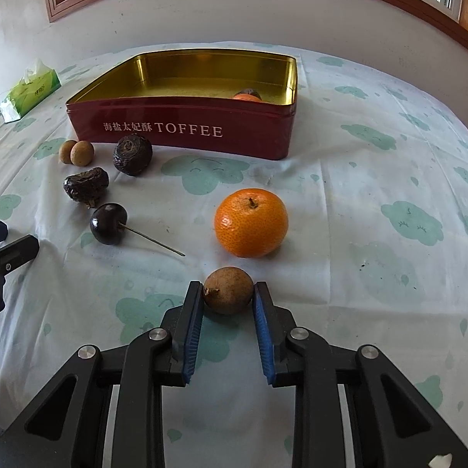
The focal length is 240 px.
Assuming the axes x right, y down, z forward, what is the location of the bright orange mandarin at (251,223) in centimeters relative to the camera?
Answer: (1.2, -0.3, 12.1)
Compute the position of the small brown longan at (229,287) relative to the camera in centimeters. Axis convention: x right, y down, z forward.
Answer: (0.1, 2.8, 10.9)
